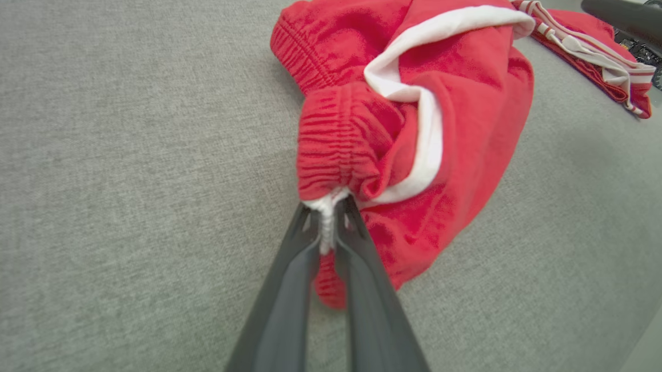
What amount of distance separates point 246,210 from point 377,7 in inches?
5.11

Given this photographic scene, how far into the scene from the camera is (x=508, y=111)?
0.536 feet

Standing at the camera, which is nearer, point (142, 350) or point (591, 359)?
point (142, 350)

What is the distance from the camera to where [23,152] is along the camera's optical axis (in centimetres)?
10.2

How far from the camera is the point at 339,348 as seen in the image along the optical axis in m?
0.108

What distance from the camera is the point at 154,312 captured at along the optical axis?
93 mm

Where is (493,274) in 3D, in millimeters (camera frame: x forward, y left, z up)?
(147, -84, -45)

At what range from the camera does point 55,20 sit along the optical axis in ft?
0.473

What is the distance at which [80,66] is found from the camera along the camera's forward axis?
132mm

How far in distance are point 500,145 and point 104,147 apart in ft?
0.640

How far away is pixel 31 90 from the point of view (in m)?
0.117

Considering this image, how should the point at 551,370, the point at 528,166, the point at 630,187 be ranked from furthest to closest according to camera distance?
the point at 630,187
the point at 528,166
the point at 551,370

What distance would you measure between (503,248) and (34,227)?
213 millimetres

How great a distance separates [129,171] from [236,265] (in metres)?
0.060

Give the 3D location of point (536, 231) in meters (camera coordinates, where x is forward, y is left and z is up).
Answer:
(0.173, -0.124, -0.028)

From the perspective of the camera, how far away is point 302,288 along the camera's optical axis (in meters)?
0.067

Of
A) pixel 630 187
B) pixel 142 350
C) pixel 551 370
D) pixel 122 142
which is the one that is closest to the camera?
pixel 142 350

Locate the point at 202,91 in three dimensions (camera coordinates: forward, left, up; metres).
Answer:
(0.145, 0.069, 0.051)

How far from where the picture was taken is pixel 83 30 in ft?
0.477

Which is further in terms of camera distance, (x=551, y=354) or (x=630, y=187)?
(x=630, y=187)

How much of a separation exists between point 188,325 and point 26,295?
53mm

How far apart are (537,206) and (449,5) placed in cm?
13.7

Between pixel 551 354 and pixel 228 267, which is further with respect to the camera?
pixel 551 354
